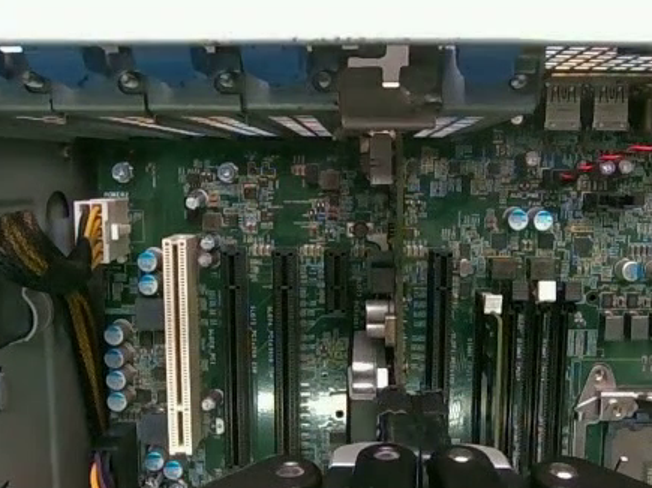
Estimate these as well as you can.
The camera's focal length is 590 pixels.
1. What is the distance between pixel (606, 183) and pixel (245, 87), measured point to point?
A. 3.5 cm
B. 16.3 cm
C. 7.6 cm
B. 16.3 cm
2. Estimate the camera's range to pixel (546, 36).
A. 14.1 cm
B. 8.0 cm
B. 8.0 cm
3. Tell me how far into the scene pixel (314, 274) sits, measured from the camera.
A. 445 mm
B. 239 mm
B. 239 mm
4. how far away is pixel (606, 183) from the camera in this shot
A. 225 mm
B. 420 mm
A. 225 mm
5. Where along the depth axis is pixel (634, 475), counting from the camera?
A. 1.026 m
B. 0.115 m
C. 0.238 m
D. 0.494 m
C. 0.238 m
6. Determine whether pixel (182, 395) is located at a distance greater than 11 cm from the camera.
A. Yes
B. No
A. Yes
